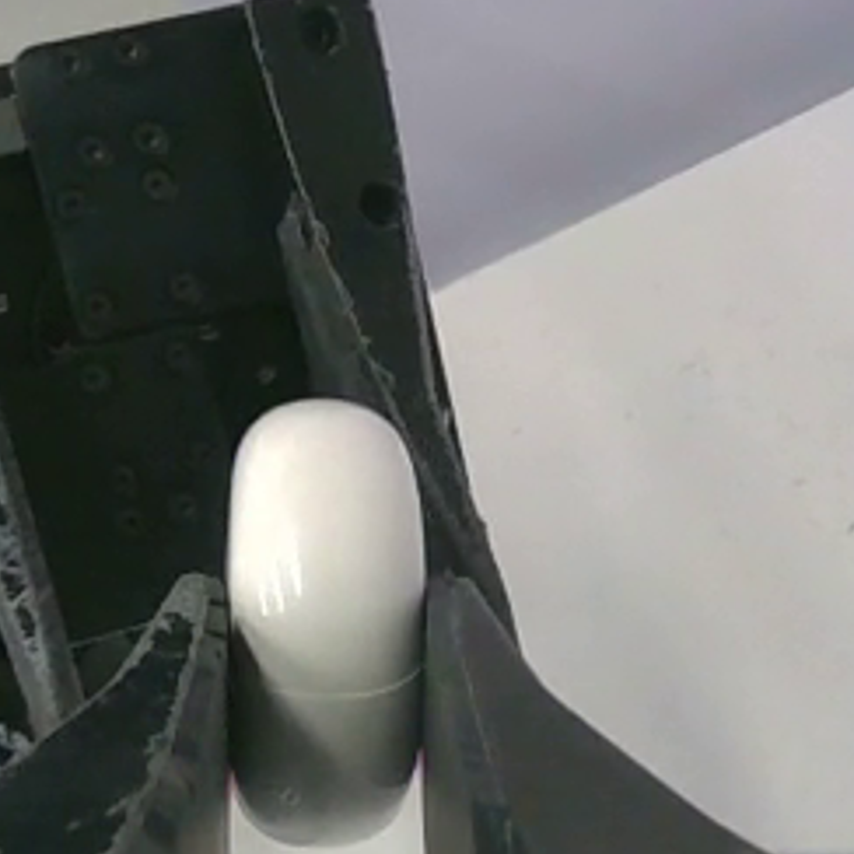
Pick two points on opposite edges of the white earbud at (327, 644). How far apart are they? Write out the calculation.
Actual span ≈ 4.6 cm
Endpoints: (327, 400), (327, 841)
Span in the image = 841 − 400 = 441 px
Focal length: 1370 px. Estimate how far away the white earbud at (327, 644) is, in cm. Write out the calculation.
Depth = focal length × actual span / span in the image = 1370 × 4.6 / 441 = 14.3 cm
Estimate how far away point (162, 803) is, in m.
0.09
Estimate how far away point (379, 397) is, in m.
0.20
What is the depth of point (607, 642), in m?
0.53
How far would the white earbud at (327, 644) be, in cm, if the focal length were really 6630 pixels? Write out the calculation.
Depth = focal length × actual span / span in the image = 6630 × 4.6 / 441 = 69.2 cm
